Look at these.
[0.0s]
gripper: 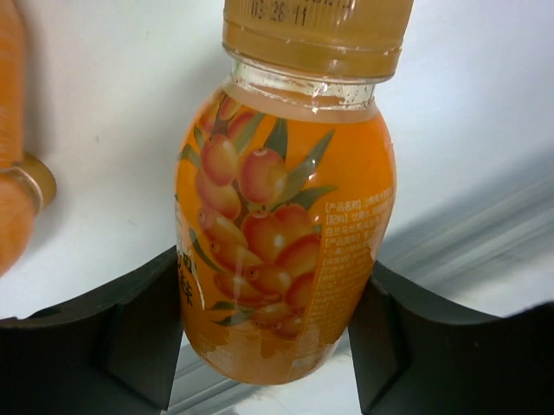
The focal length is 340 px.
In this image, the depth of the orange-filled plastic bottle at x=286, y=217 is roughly 8 cm.
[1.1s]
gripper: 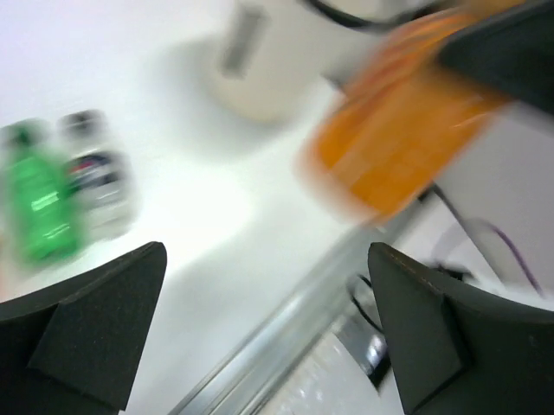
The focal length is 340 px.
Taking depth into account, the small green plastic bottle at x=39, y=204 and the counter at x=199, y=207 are 19 cm apart.
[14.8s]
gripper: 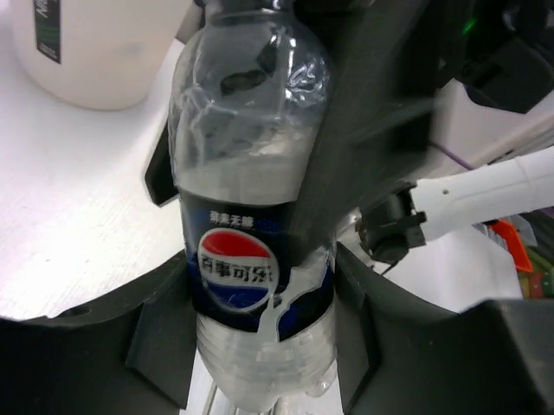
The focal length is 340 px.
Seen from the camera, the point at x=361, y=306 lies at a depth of 9 cm.
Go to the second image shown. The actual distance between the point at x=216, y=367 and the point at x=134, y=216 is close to 22 cm.
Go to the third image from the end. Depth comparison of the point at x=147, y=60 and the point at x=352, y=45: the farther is the point at x=147, y=60.
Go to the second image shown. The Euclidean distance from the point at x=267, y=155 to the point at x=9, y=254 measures 37 cm.
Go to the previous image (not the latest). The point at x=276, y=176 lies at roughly 56 cm from the camera.
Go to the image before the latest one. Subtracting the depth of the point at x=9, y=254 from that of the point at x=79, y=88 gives 9 cm.
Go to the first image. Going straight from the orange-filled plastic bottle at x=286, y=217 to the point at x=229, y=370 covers 6 cm.
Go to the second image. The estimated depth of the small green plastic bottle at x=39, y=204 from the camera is 35 cm.
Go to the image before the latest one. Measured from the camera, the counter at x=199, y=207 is 48 cm away.
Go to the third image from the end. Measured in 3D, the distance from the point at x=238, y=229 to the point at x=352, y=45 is 5 cm.
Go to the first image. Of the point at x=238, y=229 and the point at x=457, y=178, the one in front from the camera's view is the point at x=238, y=229.
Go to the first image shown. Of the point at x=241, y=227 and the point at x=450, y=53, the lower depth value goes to the point at x=241, y=227.
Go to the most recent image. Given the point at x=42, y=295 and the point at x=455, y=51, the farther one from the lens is the point at x=42, y=295.
